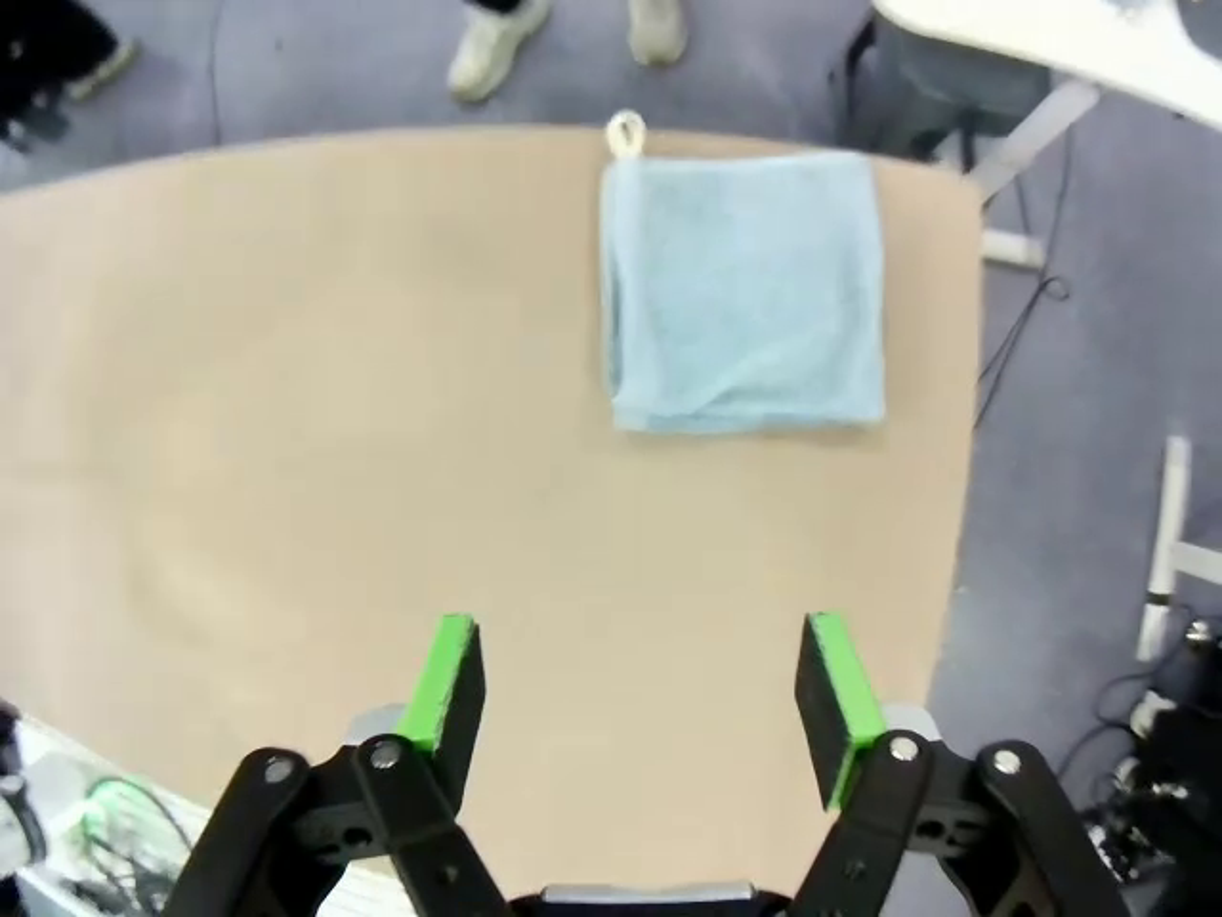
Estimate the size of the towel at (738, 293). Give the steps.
Actual span ≈ 17.3 cm
Edge pixels: (604, 298), (880, 288)
Span in the image = √((880 - 604)² + (298 - 288)²) = 276 px
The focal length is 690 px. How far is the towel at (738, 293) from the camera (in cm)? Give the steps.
Distance = focal length · actual span / span in the image = 690 · 17.3 / 276 = 43.2 cm
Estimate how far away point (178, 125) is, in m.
1.456
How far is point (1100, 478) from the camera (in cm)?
121.3
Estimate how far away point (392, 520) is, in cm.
47.5
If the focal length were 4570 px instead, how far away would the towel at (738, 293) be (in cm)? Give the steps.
Distance = focal length · actual span / span in the image = 4570 · 17.3 / 276 = 286.5 cm
